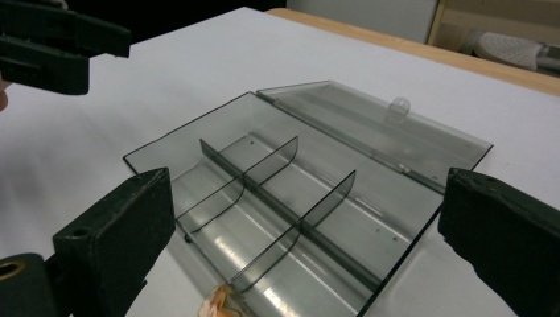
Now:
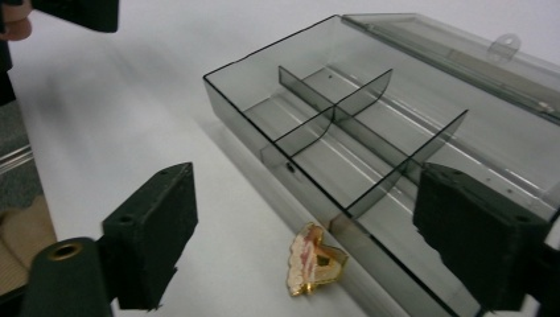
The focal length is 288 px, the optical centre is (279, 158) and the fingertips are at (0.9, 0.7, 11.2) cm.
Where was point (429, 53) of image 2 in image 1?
[321, 124]
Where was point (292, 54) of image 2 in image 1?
[215, 127]
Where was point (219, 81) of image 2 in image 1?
[139, 160]
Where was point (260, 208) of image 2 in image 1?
[174, 276]
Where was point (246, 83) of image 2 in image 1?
[169, 157]
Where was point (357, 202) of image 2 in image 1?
[255, 262]
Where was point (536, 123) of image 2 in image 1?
[402, 180]
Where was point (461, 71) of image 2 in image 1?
[344, 139]
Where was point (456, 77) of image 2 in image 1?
[340, 144]
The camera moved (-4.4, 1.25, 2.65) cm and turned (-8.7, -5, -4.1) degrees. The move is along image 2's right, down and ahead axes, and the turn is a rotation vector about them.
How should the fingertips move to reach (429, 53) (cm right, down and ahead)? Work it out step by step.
Same point in image 1: (321, 124)
Lens distortion: small
With the camera's turn undone = (321, 124) rotated by (8.7, 5, 4.1) degrees = (353, 82)
Parallax in x = 353 - 429 = -76 px
Pixels from centre = 353 - 279 = 74 px
Depth = (focal length × move right - pixels from centre × move ahead) / parallax = (288 × (-4.4) - 74 × 2.65) / (-76) = (-1267.2 - 196.1) / (-76) = -1463.3 / (-76) = 19.3 cm
Right of the camera ≈ 10.2 cm
Down from the camera ≈ -7.1 cm
From the fingertips = (right, down, depth) - fingertips = (10.2, -7.1, 19.3) - (0.9, 0.7, 11.2) = (9.3, -7.8, 8.1) cm
Between the fingers? no
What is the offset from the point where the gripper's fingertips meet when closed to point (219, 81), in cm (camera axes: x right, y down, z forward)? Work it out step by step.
Same point in image 1: (139, 160)
Lens distortion: small
With the camera's turn undone = (139, 160) rotated by (8.7, 5, 4.1) degrees = (169, 108)
Parallax in x = 169 - 219 = -50 px
Pixels from centre = 169 - 279 = -110 px
Depth = (focal length × move right - pixels from centre × move ahead) / parallax = (288 × (-4.4) - (-110) × 2.65) / (-50) = (-1267.2 - (-291.5)) / (-50) = -975.7 / (-50) = 19.5 cm
Right of the camera = (x - centre x) × depth / focal length = (219 - 279) × 19.5 / 288 = -4.1 cm
Down from the camera = (y - centre y) × depth / focal length = (81 - 158) × 19.5 / 288 = -5.2 cm
From the fingertips = (right, down, depth) - fingertips = (-4.1, -5.2, 19.5) - (0.9, 0.7, 11.2) = (-5.0, -5.9, 8.3) cm
Between the fingers? no
